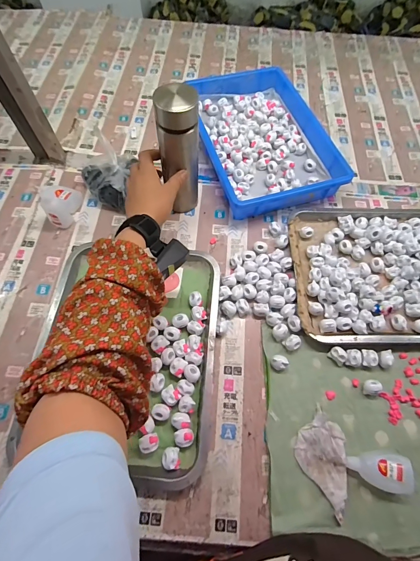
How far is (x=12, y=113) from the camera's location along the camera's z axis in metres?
0.553

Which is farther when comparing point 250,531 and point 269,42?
point 269,42

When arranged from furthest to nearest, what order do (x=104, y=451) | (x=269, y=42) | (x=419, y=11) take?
(x=419, y=11) > (x=269, y=42) > (x=104, y=451)

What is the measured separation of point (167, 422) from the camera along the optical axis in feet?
1.403

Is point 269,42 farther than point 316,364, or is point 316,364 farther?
point 269,42

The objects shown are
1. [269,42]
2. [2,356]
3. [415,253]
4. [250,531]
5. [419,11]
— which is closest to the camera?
[250,531]

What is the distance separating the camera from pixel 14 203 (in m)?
0.592

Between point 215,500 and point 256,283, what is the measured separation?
12.40 inches

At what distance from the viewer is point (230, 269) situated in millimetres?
546

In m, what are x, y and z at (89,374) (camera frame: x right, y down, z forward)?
(-0.108, 0.084, 0.273)

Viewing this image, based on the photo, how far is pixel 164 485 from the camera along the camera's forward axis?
15.54 inches

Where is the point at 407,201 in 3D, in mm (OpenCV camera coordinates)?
(400, -159, 618)

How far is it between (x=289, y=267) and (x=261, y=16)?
1.627 meters

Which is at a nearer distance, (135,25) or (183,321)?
(183,321)

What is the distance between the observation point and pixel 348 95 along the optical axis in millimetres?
752

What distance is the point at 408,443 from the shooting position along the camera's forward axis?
16.78 inches

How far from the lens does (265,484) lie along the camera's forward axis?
0.403 meters

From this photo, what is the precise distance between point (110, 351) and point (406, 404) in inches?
16.98

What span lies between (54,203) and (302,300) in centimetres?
45.6

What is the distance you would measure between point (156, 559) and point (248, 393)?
0.264m

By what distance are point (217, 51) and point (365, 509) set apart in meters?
1.029

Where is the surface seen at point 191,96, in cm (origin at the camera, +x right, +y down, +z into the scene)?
(-2.5, -25.4, 42.3)

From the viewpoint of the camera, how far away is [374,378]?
1.519ft
